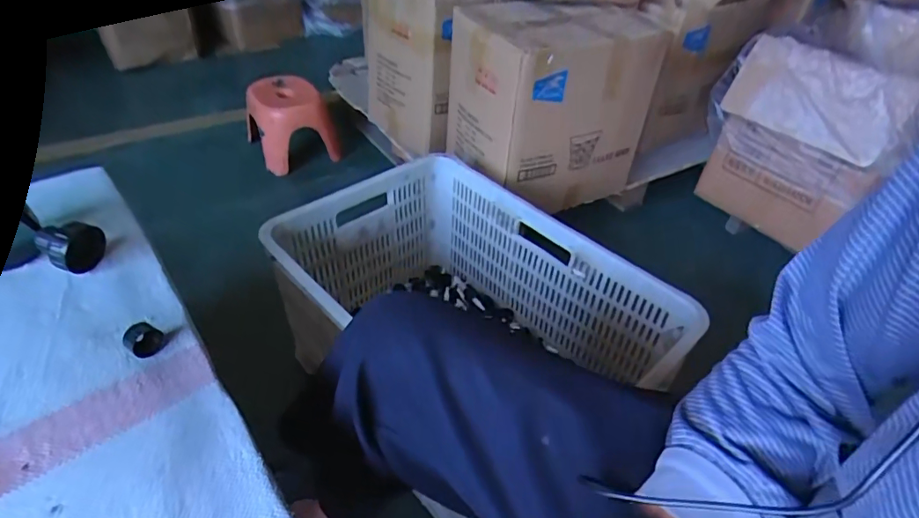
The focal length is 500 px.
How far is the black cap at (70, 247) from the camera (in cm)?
58.5
